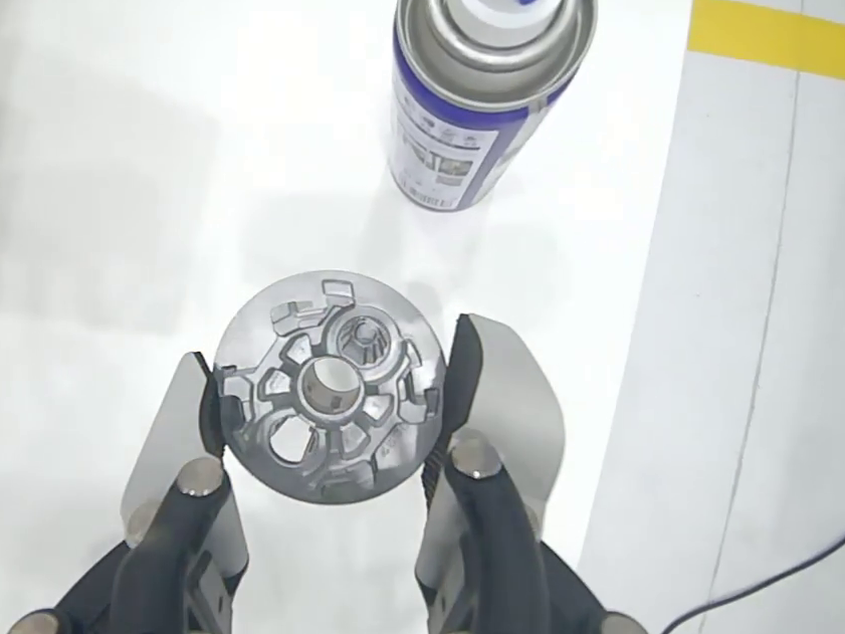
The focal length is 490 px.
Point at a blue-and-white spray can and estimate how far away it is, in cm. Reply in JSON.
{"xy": [469, 103], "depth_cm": 10.0}
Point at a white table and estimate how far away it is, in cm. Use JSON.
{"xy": [125, 51], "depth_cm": 20.5}
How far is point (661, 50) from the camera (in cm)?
18.1
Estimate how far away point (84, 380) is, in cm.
21.8
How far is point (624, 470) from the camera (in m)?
0.755
